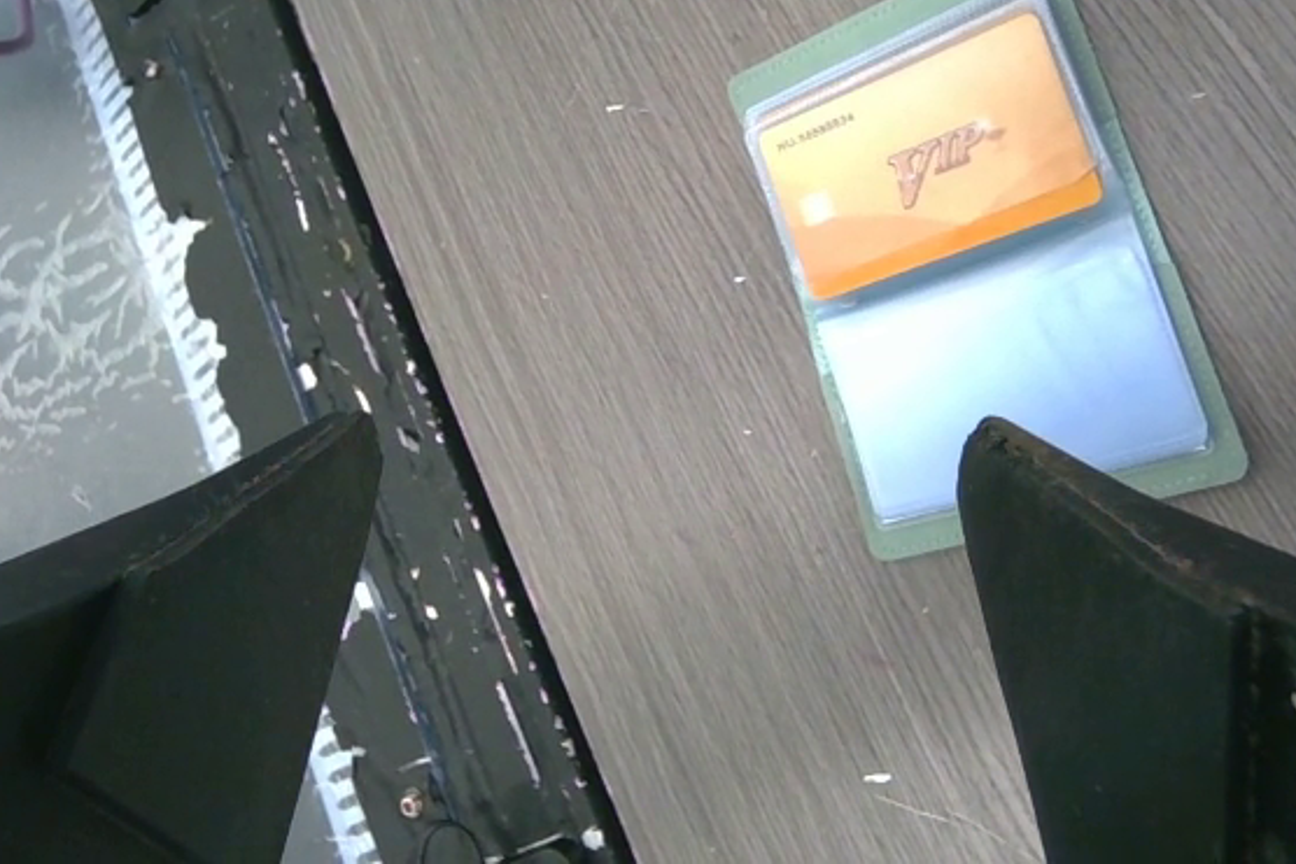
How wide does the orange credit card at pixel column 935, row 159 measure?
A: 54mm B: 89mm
A
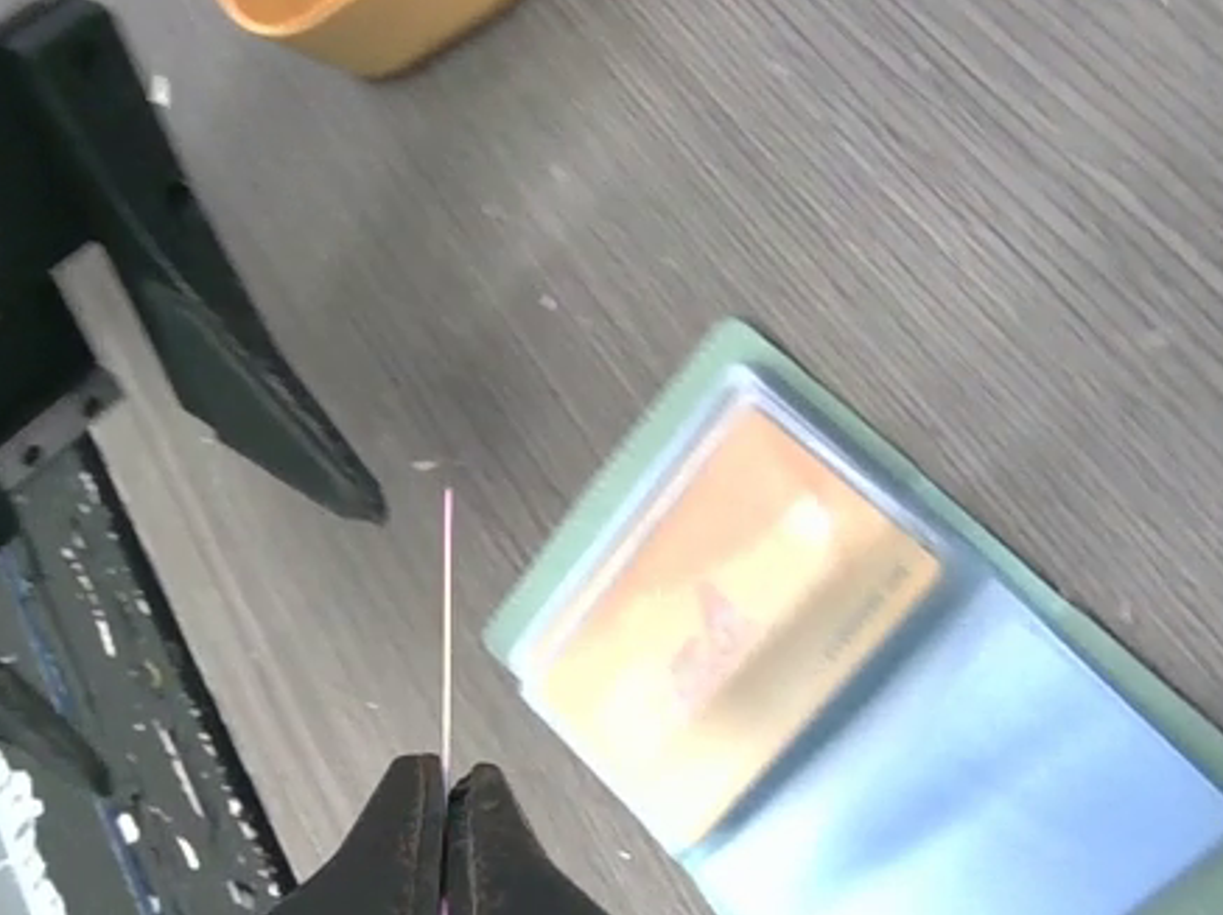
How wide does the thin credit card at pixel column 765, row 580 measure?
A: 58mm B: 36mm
A
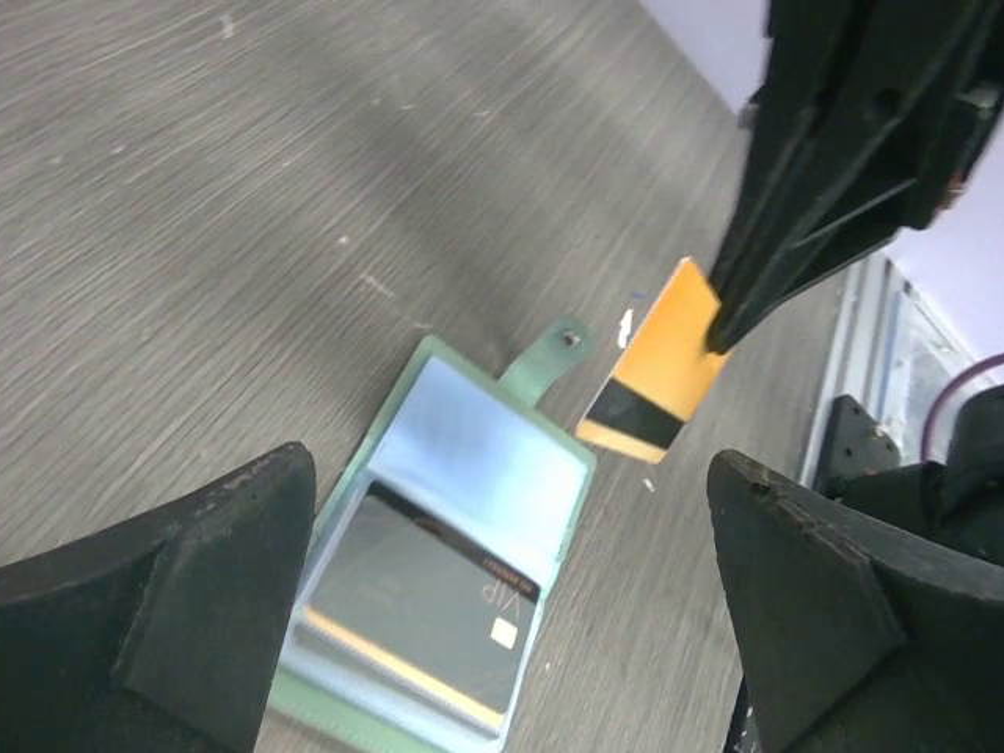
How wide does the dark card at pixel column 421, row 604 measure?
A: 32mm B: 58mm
B
